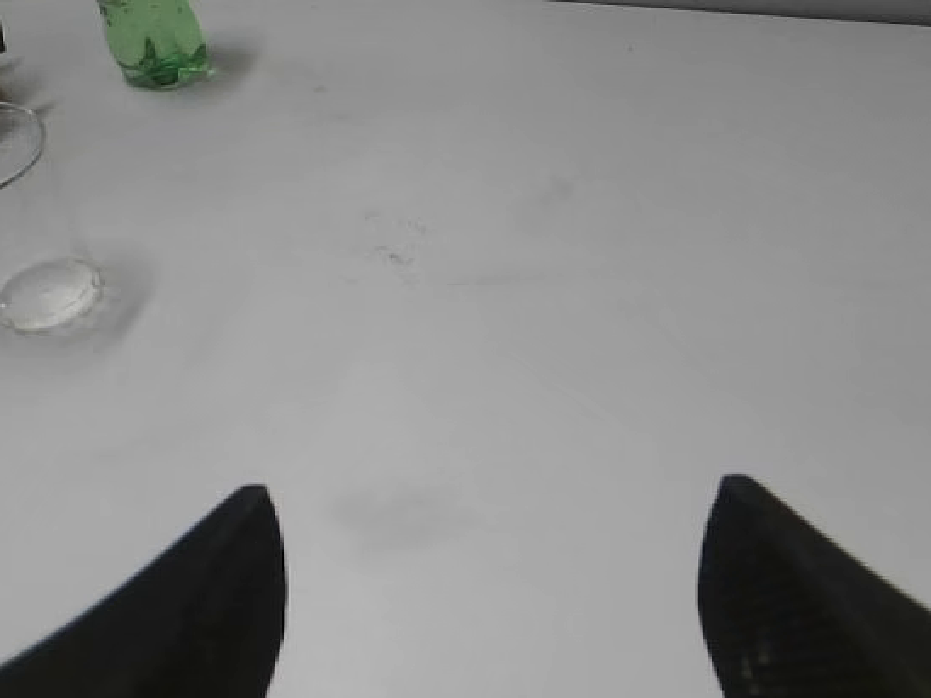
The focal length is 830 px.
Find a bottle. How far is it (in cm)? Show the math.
Pixel: (155, 38)
Endpoints: (110, 49), (200, 29)
Apparent span = √((200 - 110)² + (49 - 29)²) = 92 px
Physical span ≈ 5.9 cm
Distance = focal length · physical span / apparent span = 830 · 5.9 / 92 = 53.2 cm
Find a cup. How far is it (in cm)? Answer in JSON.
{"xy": [22, 264], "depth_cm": 39.9}
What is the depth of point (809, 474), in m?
0.369
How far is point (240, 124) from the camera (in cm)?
54.3
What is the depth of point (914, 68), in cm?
57.0
